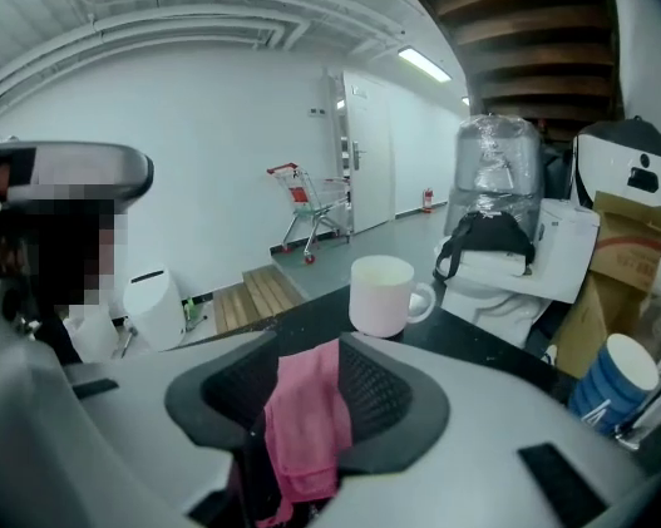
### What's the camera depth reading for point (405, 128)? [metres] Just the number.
2.41

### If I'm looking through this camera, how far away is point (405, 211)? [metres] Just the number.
2.98

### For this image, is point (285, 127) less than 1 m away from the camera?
no

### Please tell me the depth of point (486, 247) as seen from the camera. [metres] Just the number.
0.67

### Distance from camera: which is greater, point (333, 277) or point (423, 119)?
point (423, 119)

